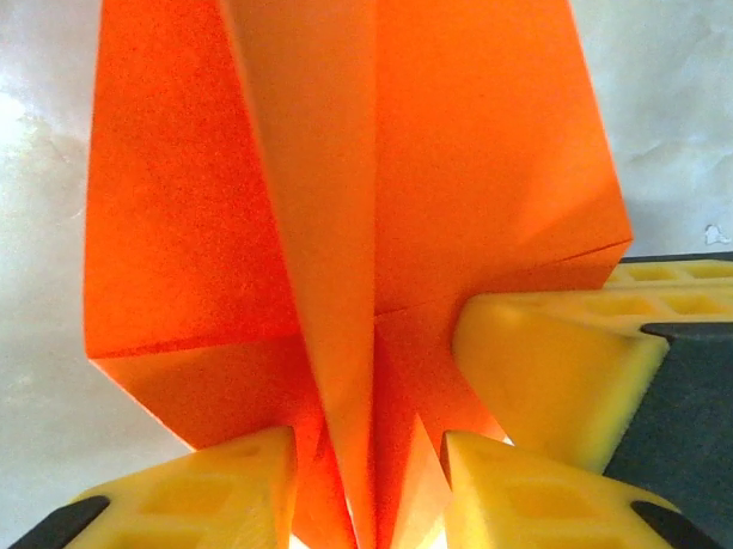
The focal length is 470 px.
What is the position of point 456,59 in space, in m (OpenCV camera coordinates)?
(0.016, -0.037, 0.082)

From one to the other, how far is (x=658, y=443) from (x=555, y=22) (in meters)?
0.074

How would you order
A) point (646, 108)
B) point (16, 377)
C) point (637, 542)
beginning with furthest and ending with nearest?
point (646, 108) > point (16, 377) > point (637, 542)

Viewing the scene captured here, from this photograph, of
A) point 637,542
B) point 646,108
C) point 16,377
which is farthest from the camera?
point 646,108

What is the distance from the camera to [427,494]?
0.094 metres

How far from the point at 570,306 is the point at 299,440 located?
56 mm

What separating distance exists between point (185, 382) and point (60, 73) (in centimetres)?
5.2

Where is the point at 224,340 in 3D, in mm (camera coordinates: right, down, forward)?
(-23, 10, 74)

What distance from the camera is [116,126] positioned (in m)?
0.065

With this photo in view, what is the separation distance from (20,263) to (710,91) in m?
0.178

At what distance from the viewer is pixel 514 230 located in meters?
0.094

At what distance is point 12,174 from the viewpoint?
0.244 ft

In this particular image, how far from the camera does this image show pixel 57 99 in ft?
0.243

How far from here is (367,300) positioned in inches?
3.21

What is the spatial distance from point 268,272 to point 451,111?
0.043 metres

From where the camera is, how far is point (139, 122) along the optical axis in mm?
65

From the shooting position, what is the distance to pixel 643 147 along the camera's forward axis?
0.133m

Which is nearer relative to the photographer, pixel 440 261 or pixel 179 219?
pixel 179 219

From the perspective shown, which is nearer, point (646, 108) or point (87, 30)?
point (87, 30)

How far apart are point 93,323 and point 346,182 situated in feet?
0.136

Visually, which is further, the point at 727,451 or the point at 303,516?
the point at 303,516

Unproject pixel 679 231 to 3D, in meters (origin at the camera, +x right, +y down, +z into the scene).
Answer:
(0.102, -0.014, 0.153)

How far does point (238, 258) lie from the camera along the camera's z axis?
0.239 feet
